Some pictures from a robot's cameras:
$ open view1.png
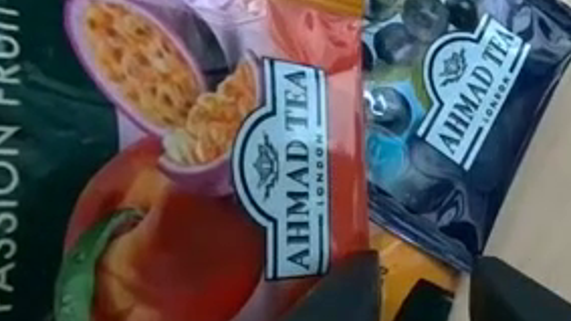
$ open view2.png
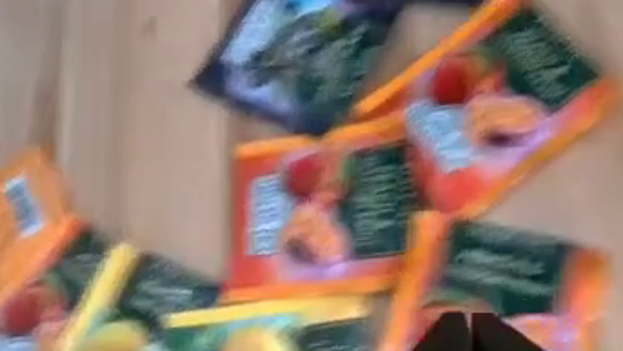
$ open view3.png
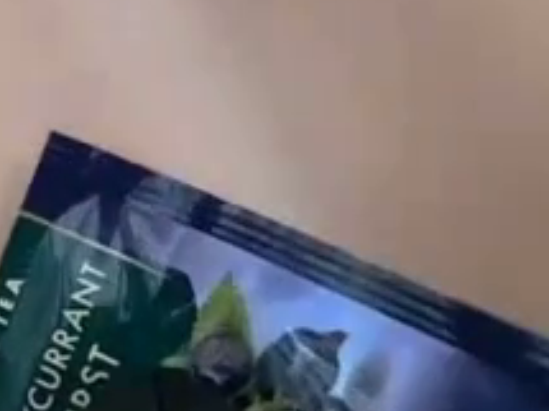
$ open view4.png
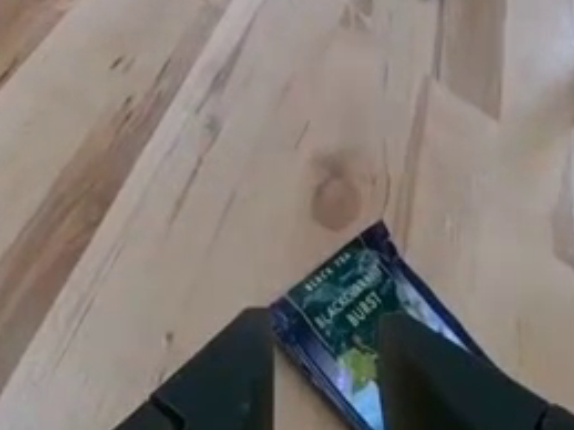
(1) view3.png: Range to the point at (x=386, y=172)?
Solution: 0.103m.
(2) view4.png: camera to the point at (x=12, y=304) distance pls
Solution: 0.174m.
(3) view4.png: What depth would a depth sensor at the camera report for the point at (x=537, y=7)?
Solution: 0.431m.
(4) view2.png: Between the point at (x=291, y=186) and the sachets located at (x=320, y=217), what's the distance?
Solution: 0.019m.
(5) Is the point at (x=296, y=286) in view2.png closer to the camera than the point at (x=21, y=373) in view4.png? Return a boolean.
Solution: False
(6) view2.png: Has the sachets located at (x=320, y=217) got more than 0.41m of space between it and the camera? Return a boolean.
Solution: False
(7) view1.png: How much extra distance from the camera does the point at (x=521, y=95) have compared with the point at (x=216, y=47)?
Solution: 0.023m.
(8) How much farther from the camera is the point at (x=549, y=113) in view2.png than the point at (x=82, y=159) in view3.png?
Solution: 0.092m.
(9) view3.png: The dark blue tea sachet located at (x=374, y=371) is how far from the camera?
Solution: 0.099m.
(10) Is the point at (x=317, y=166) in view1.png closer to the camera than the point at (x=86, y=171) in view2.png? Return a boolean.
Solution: True
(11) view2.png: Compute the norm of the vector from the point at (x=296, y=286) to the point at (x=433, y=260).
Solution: 0.052m.
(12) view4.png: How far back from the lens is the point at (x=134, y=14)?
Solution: 0.253m.
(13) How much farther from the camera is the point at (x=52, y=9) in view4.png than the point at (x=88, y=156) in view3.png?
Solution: 0.126m.
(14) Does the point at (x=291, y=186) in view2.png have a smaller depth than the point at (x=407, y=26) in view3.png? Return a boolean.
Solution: False
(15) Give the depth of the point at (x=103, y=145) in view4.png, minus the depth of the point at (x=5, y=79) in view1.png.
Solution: 0.136m.
